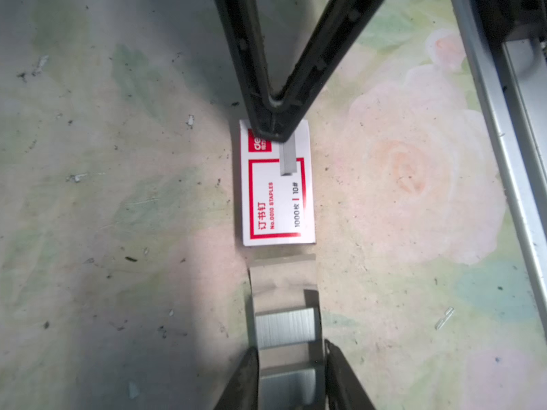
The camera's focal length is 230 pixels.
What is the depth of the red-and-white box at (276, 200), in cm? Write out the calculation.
Actual size ≈ 4.0 cm
Endpoints: (274, 142), (278, 244)
Apparent size = sqrt((278 - 274)^2 + (244 - 142)^2) = 102 px
Depth = focal length * actual size / apparent size = 230 * 4.0 / 102 = 9.0 cm
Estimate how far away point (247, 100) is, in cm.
8.1
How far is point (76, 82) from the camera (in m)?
0.11
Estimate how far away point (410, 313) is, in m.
0.10
